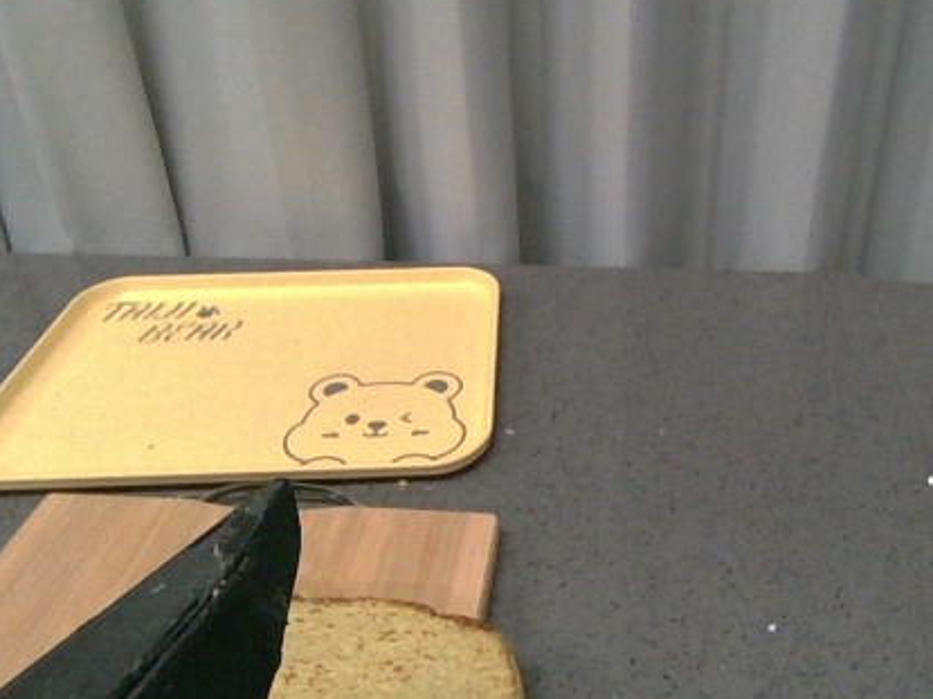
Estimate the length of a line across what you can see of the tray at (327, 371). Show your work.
Physical size ~ 31.7 cm
Edge pixels: (0, 386), (495, 370)
Size in the image = sqrt((495 - 0)**2 + (386 - 370)**2) = 495 px
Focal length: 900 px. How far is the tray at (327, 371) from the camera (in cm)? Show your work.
Depth = focal length * physical size / size in the image = 900 * 31.7 / 495 = 57.6 cm
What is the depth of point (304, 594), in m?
0.415
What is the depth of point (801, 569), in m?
0.445
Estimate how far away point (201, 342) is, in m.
0.628
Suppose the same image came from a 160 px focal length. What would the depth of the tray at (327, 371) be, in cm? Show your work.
Depth = focal length * physical size / size in the image = 160 * 31.7 / 495 = 10.2 cm
